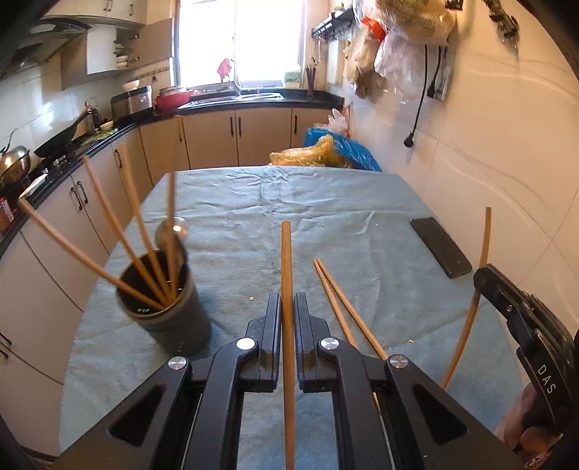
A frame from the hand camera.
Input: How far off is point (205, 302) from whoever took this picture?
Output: approximately 10.9 in
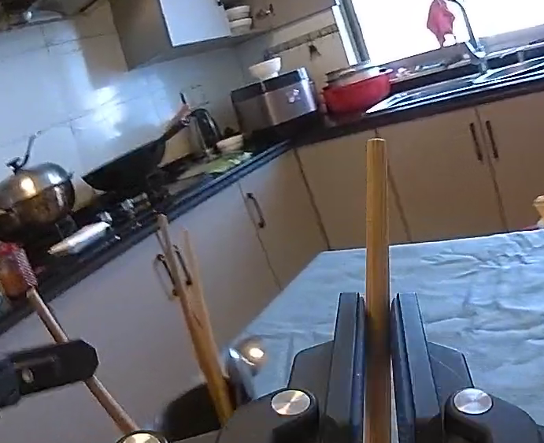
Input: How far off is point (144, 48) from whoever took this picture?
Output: approximately 72.6 in
